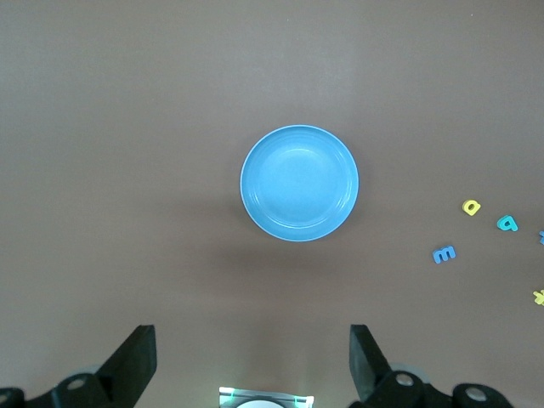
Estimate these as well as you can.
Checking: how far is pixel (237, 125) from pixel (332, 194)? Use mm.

200 mm

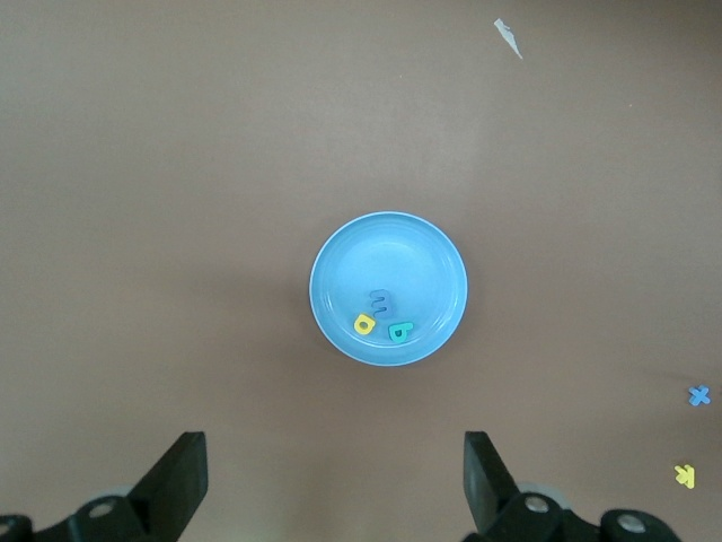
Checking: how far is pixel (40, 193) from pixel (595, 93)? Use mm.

706 mm

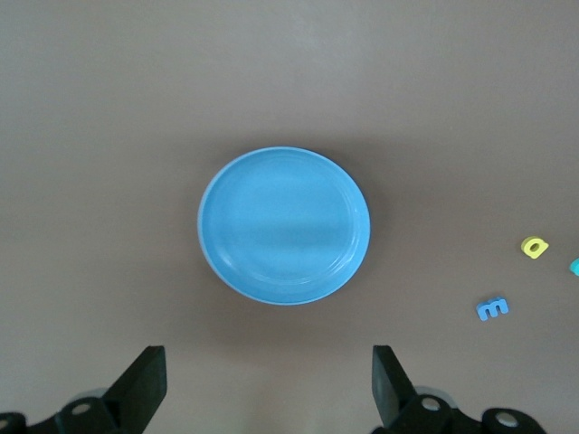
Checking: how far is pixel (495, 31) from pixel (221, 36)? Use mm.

278 mm

